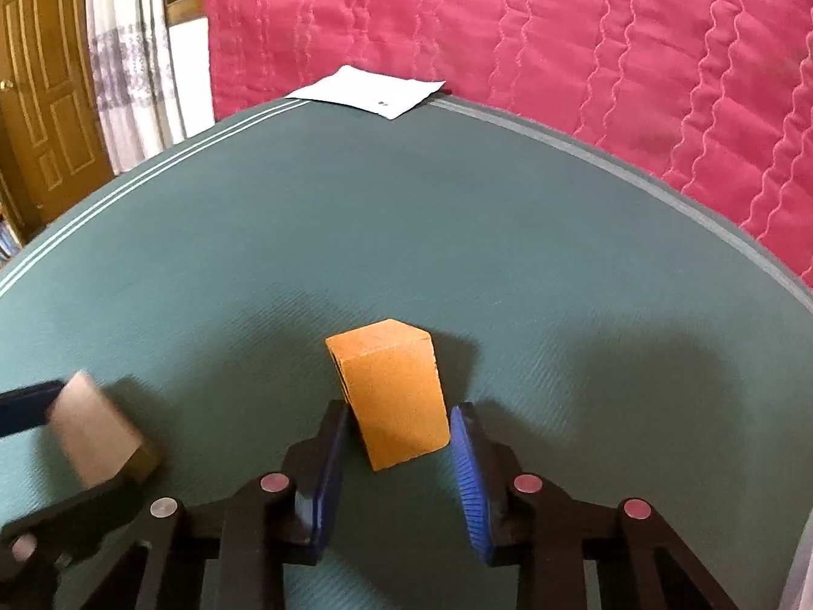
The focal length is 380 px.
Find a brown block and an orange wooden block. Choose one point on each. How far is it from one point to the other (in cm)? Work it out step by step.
Brown block: pixel (101, 444), depth ≈ 9.0 cm
Orange wooden block: pixel (385, 362), depth ≈ 11.1 cm
Difference in the image plane ≈ 10.0 cm
Depth difference = 11.1 - 9.0 = 2.1 cm
Total distance = √(difference in the image plane² + depth difference²) = √(10.0² + 2.1²) = 10.2 cm
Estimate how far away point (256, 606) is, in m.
0.043
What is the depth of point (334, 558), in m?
0.097
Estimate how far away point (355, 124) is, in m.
0.295
